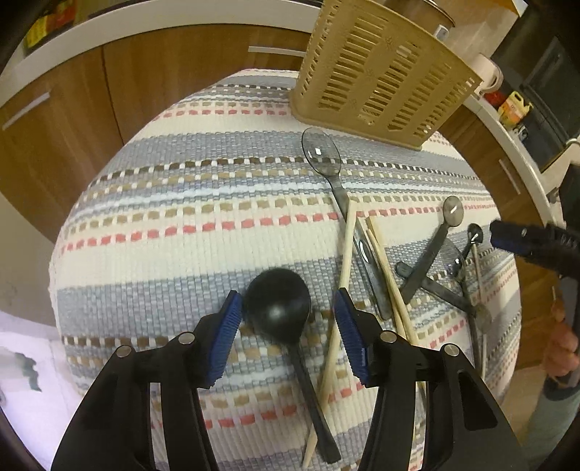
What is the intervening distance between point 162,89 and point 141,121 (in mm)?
75

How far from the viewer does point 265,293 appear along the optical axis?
114 mm

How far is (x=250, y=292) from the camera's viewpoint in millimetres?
119

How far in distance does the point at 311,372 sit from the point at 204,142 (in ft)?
0.642

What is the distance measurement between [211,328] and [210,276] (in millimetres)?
55

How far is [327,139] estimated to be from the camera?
208mm

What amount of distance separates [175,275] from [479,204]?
1.358 ft

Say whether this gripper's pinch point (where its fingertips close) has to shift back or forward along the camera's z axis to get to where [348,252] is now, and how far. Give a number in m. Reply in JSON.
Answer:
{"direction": "forward", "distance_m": 0.023}

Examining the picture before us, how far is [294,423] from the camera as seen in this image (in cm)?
10.5

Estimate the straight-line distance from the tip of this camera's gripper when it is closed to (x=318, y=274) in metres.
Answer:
0.030

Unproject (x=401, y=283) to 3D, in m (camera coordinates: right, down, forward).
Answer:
(0.092, 0.035, 0.165)

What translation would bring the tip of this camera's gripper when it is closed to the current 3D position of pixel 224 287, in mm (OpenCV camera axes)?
(-40, -6, 0)

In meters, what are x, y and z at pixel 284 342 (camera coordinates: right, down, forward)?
(-0.003, 0.057, 0.115)

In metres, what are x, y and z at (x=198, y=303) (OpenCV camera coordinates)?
(-0.055, 0.038, 0.123)

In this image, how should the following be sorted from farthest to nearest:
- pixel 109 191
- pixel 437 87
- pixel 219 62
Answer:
pixel 219 62
pixel 437 87
pixel 109 191

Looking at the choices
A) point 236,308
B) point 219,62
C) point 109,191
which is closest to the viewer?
point 236,308

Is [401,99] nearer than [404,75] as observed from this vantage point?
No

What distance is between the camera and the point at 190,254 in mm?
133

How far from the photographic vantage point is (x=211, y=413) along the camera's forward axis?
0.097 m

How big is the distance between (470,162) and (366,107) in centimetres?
79.6

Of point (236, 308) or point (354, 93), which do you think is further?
point (354, 93)

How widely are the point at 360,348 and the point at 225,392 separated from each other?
8.7 centimetres

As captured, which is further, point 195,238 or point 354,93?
point 354,93

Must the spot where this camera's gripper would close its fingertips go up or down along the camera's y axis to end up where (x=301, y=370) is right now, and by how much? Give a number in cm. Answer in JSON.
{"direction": "down", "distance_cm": 4.3}

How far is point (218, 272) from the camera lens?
134mm

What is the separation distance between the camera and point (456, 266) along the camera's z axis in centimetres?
19.0

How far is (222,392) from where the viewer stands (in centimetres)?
10.4
